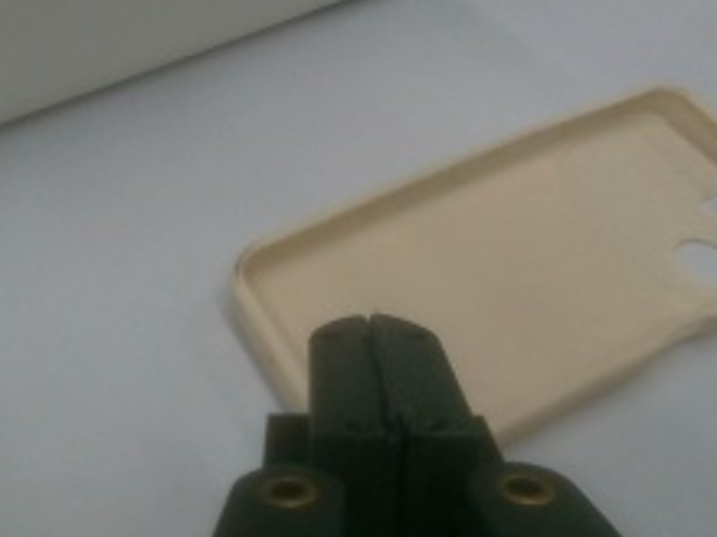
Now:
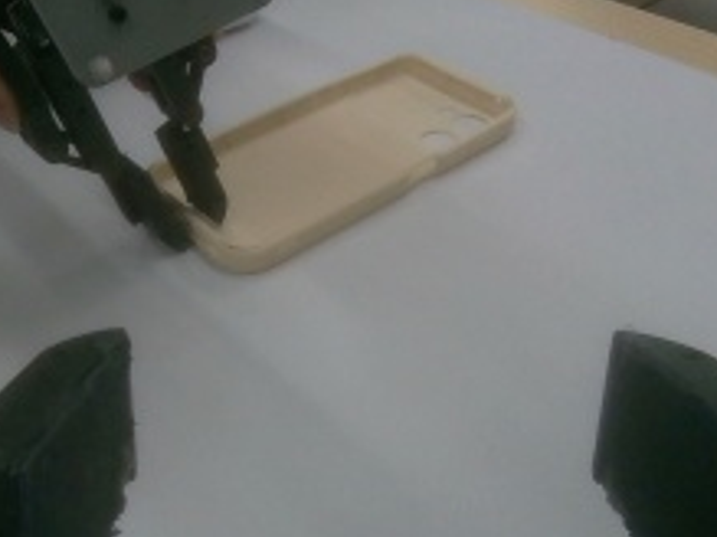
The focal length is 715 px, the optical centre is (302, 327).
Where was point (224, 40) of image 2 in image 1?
[359, 11]
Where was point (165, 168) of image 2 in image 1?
[268, 266]
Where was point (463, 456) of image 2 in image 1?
out of view
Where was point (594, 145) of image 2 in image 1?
out of view
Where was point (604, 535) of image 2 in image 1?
out of view
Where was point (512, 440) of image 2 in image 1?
out of view
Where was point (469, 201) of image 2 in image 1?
out of view
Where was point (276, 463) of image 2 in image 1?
out of view
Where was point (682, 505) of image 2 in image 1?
on the gripper
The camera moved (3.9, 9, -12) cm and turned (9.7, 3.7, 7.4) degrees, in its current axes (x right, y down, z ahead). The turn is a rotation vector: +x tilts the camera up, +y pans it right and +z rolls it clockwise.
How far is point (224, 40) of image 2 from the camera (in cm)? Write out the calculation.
In image 1: (359, 11)
Lens distortion: small
Corrected for the turn = (359, 11) rotated by (-9.7, -3.7, -7.4) degrees = (280, 145)
Disparity in y = 145 - 40 = 105 px
Pixels from centre = 145 - 327 = -182 px
Depth = (focal length * move down - pixels from centre * move ahead) / disparity = (715 * 9 - (-182) * (-12)) / 105 = (6435 - 2184) / 105 = 4251 / 105 = 40.5 cm
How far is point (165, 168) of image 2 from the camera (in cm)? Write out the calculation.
In image 1: (268, 266)
Lens distortion: small
Corrected for the turn = (268, 266) rotated by (-9.7, -3.7, -7.4) degrees = (222, 395)
Disparity in y = 395 - 168 = 227 px
Pixels from centre = 395 - 327 = 68 px
Depth = (focal length * move down - pixels from centre * move ahead) / disparity = (715 * 9 - 68 * (-12)) / 227 = (6435 - (-816)) / 227 = 7251 / 227 = 31.9 cm
